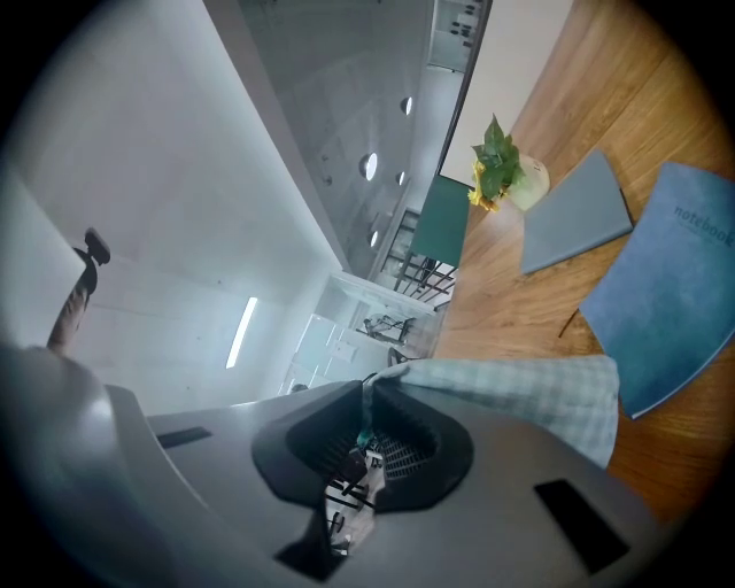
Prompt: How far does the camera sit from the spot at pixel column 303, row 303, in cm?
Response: 340.1 cm

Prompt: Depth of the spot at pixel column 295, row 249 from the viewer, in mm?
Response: 3309 mm

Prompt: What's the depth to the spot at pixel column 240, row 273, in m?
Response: 2.527 m

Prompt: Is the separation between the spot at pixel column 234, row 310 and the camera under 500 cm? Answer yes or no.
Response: yes

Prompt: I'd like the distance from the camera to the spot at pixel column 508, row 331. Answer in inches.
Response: 10.8 in

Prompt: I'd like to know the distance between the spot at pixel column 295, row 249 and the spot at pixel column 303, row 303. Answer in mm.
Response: 1117 mm

